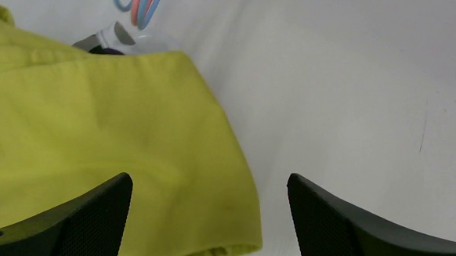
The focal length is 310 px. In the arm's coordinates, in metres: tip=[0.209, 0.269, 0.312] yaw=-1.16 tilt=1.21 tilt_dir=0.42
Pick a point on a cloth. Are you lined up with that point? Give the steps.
Cloth: at (56, 118)
Where the gripper would land if lowered straight down: (215, 205)
Error right in the image ~ -0.135 m
Error up in the image ~ 0.073 m
Image right, in the arm's axes = (cos(yaw), sin(yaw)) = (cos(-1.16), sin(-1.16)) = (0.399, -0.917)
Image up, in the arm's axes = (-sin(yaw), cos(yaw)) = (0.917, 0.399)
Move = error right * image right + error up * image up = -0.135 * (0.399, -0.917) + 0.073 * (0.917, 0.399) = (0.013, 0.153) m
New position = tip + move = (0.209, 0.269) + (0.013, 0.153) = (0.222, 0.422) m
Length of the move = sqrt(0.013**2 + 0.153**2) = 0.154 m
Lined up (within 0.02 m)? 0.154 >= 0.02, so no
